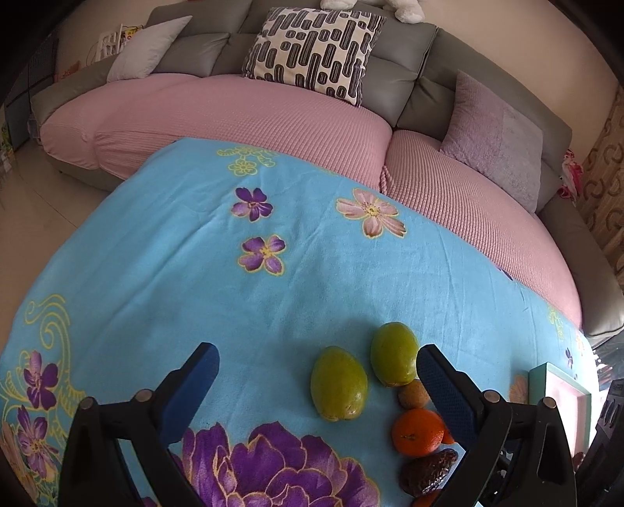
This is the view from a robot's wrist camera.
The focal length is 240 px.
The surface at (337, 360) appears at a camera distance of 14.6 cm.
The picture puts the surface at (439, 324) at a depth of 21.2 cm.
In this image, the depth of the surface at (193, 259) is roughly 17.8 cm.
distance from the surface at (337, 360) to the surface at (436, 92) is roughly 91.7 cm
